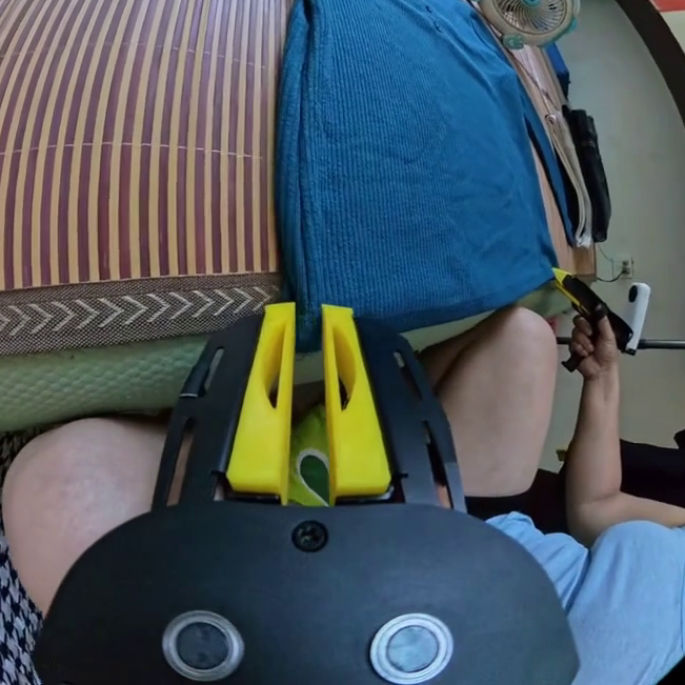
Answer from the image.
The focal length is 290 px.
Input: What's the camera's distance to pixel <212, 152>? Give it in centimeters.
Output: Maybe 14 centimetres.
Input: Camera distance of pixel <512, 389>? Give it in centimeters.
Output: Close to 42 centimetres.
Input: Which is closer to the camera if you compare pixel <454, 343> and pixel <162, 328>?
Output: The closer one is pixel <162, 328>.
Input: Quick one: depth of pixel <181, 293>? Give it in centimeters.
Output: It's 15 centimetres away.
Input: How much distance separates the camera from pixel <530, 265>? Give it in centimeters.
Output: It's 44 centimetres away.
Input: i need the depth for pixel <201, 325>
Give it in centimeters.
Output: I'd say 16 centimetres.
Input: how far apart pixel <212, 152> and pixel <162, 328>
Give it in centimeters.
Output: approx 11 centimetres
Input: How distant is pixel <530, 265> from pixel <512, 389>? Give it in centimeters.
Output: The distance is about 21 centimetres.
